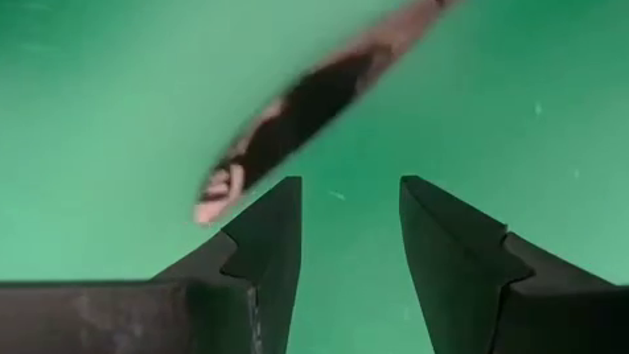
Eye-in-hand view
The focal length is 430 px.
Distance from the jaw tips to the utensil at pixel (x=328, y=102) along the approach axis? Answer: 46 mm
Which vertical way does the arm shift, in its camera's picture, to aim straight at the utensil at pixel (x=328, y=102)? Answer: Up
